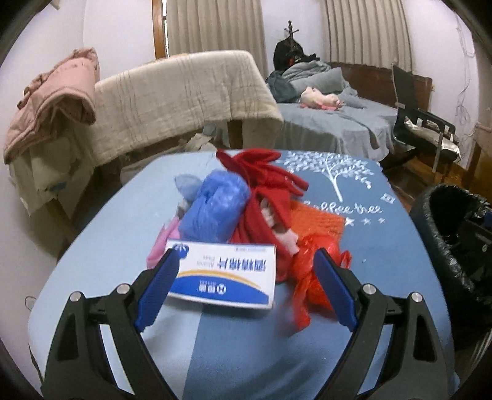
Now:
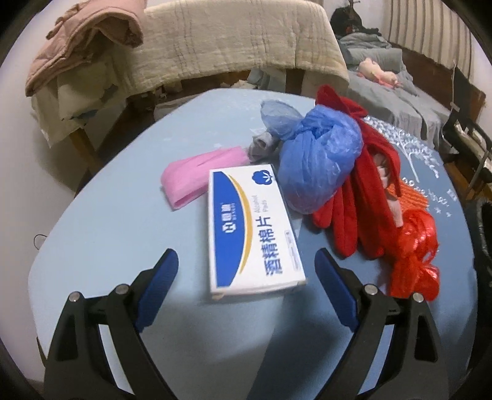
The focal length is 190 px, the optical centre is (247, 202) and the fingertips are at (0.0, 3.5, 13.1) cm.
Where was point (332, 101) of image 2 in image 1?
[226, 163]
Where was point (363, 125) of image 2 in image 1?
[260, 173]
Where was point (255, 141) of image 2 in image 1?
[177, 208]
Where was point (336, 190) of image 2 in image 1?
[229, 236]
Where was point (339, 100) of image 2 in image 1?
[231, 160]
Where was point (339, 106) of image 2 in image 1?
[232, 166]
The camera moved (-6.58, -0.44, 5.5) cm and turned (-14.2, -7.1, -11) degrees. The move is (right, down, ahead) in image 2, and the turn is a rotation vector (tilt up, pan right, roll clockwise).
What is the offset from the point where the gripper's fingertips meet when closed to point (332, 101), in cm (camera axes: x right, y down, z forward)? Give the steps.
Match in image 1: (226, 163)
Lens distortion: too large to triangulate
Estimated depth ~ 15.6 cm
Right of the camera ~ 8.5 cm
Down from the camera ~ -10.0 cm
From the fingertips = (right, down, depth) - fingertips = (8.5, -10.0, 15.6) - (0.0, 3.5, 13.1) = (8.5, -13.5, 2.5) cm
Between the fingers? no
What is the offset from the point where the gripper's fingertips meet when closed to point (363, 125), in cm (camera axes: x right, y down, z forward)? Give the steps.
Match in image 1: (260, 173)
Lens distortion: too large to triangulate
Estimated depth ~ 16.2 cm
Right of the camera ~ 12.3 cm
Down from the camera ~ -8.2 cm
From the fingertips = (right, down, depth) - fingertips = (12.3, -8.2, 16.2) - (0.0, 3.5, 13.1) = (12.3, -11.7, 3.1) cm
Between the fingers? no
